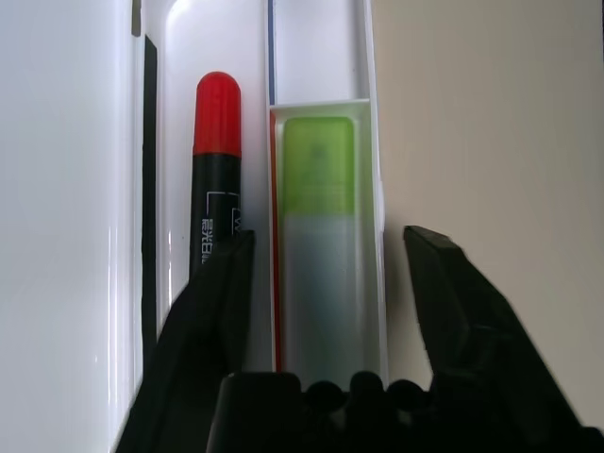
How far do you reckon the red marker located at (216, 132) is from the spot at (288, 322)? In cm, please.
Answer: 7.2
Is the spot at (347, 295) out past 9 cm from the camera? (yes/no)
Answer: yes
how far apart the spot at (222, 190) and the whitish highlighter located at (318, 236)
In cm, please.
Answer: 3.8
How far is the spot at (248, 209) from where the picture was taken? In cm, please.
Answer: 13.9
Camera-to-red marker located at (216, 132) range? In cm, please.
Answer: 13.3
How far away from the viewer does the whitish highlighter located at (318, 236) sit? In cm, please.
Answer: 12.9
